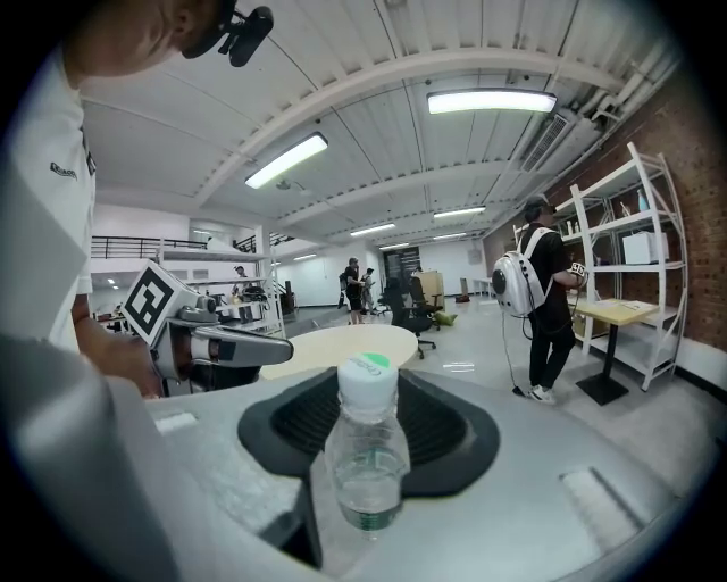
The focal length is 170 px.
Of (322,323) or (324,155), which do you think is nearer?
(324,155)

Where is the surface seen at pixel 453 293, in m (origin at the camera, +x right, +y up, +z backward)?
(2.697, -0.167, -5.211)

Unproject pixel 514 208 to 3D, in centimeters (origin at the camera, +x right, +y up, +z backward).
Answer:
(377.6, 210.2, -348.8)

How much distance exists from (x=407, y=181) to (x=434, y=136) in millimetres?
935

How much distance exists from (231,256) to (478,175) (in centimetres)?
426.3

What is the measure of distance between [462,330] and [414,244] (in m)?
3.04

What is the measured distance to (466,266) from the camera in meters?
5.01

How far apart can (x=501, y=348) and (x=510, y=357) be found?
307 millimetres

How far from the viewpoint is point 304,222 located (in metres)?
3.94

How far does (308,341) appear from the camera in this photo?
117.5 cm

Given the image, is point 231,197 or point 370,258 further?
point 370,258

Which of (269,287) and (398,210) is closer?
(269,287)

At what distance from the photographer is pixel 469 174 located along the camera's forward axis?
7.374 feet

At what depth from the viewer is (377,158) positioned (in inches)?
82.77

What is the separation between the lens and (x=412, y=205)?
3771 mm

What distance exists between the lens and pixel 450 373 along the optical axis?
172.0 cm

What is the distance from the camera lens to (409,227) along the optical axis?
484.1 cm
